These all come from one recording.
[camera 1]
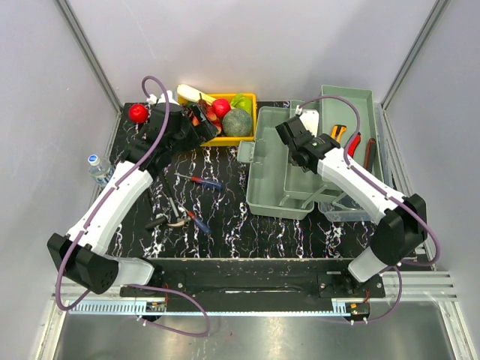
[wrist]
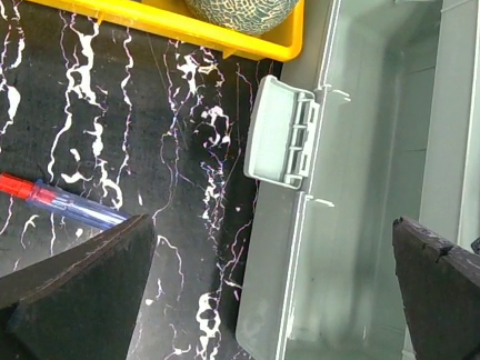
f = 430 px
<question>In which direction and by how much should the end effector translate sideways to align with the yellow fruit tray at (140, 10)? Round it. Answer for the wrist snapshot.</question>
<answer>0.11 meters left</answer>
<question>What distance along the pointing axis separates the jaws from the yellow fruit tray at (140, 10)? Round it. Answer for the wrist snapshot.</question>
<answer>0.25 meters</answer>
